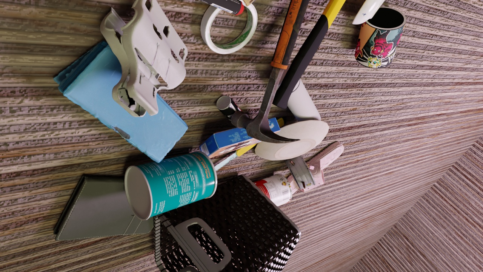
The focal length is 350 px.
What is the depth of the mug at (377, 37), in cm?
74.1
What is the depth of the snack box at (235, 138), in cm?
72.1
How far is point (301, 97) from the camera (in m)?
0.72
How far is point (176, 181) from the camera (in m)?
0.61
